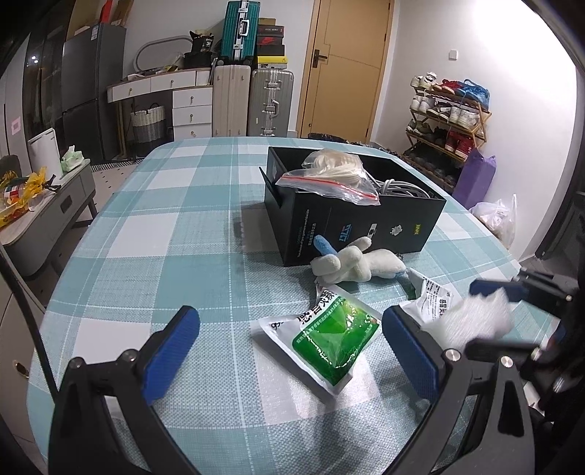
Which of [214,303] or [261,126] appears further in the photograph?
[261,126]

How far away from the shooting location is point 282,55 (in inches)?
55.58

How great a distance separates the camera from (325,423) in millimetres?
101

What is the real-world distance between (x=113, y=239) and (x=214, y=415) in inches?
8.28

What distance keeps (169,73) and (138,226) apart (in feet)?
6.027

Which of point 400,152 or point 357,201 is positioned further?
point 400,152

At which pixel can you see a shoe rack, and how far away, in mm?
(446, 117), 1098 mm

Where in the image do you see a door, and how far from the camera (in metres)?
[343, 69], 1.848 metres

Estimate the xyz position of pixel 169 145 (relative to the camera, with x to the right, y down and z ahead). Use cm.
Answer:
(-30.9, -24.7, 46.8)

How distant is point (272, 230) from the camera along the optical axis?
243 millimetres

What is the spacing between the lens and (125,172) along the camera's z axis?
1.333 meters

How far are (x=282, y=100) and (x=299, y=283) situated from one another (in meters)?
1.847

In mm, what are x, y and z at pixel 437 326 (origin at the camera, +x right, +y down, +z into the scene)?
(84, 48, 103)

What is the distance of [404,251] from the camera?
0.236 m

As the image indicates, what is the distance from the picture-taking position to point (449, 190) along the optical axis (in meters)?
1.278

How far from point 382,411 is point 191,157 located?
0.481m

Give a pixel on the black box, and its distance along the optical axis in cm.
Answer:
[366,227], 19.4 cm

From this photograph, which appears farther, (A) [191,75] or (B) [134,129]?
(B) [134,129]

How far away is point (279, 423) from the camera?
9.9 cm

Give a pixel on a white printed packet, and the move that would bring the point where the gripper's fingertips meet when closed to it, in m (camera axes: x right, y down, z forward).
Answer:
(431, 295), offset (0.134, 0.015, 0.049)

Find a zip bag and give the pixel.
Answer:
(336, 174)

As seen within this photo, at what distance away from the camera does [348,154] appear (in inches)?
8.32

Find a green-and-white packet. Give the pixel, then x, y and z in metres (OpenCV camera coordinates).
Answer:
(328,336), at (0.024, 0.061, 0.135)
